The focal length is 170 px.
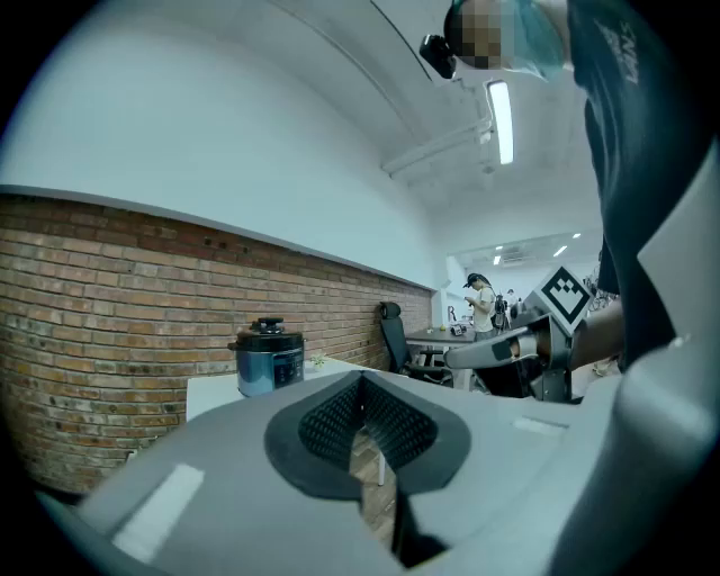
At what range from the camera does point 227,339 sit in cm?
67.4

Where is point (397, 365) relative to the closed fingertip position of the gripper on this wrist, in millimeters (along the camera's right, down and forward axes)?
(319, 582, 1221)

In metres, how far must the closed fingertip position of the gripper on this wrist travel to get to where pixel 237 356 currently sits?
0.563

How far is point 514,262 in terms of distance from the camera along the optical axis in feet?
12.068

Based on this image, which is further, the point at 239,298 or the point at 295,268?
the point at 295,268

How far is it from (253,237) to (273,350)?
0.604 m

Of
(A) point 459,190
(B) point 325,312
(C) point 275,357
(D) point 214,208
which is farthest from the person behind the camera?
(A) point 459,190

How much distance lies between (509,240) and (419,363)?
2398 millimetres

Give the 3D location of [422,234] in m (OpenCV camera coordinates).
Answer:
(1.047, -0.894, 2.614)

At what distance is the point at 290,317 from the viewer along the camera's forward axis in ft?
3.126

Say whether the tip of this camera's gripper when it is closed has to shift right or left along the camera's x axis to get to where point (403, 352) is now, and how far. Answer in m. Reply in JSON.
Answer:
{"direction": "right", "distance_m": 0.417}

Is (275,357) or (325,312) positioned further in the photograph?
(325,312)

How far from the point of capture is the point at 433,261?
2.910 meters

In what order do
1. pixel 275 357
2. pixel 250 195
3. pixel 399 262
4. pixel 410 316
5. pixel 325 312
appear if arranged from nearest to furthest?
pixel 275 357 → pixel 250 195 → pixel 325 312 → pixel 399 262 → pixel 410 316

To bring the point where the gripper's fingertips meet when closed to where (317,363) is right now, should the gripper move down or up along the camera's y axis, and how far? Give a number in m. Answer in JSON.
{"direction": "down", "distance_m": 0.315}

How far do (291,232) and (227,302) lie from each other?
484mm

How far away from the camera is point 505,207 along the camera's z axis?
207.5cm

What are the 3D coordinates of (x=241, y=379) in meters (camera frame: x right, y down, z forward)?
(-0.383, 0.297, 0.453)

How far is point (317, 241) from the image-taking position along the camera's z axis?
0.991m

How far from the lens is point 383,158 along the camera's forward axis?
1.911 metres

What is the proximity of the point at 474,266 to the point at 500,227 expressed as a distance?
8.645 feet

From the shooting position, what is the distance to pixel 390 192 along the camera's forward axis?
6.247ft

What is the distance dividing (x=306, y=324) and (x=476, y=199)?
3276mm

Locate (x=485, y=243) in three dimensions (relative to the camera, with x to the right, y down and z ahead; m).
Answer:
(2.085, -0.750, 2.367)

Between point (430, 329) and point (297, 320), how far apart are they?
2.104m

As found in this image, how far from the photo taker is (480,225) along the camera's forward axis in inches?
94.28

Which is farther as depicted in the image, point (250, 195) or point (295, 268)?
point (295, 268)
